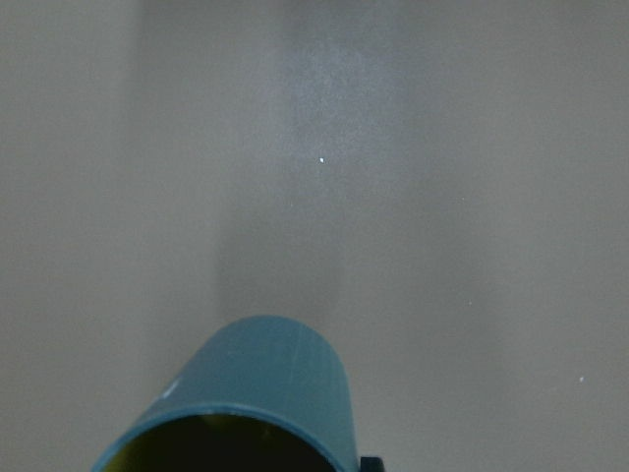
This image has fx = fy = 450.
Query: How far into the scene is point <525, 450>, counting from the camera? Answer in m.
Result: 0.285
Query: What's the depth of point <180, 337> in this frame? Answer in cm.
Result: 30.0
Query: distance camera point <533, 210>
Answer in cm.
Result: 31.0
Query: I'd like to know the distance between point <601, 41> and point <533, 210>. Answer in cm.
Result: 13.9
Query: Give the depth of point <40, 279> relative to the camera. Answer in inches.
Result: 12.1
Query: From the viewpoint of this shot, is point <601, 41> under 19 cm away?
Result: No.
